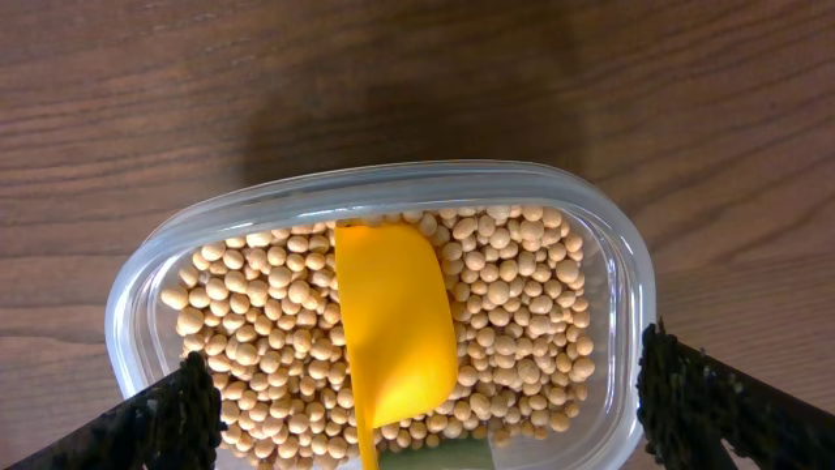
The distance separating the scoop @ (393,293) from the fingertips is 0.039 m.
